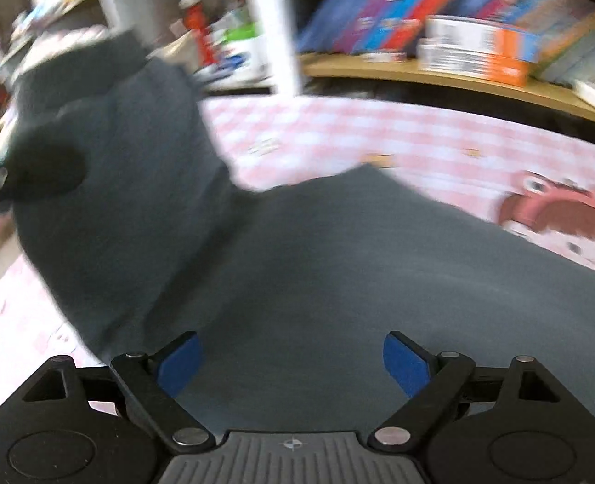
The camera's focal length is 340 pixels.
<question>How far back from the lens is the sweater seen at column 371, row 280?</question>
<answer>The sweater seen at column 371, row 280 appears at a camera distance of 0.213 meters.</answer>
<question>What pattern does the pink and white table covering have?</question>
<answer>It has a checked, gingham-style pattern with a cartoon character on it.</answer>
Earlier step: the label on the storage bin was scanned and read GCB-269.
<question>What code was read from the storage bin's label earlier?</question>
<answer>The code read from the storage bin's label was GCB-269.</answer>
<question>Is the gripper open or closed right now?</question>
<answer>It is open.</answer>
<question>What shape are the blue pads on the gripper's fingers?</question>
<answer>They look like slanted, roughly rectangular blocks.</answer>
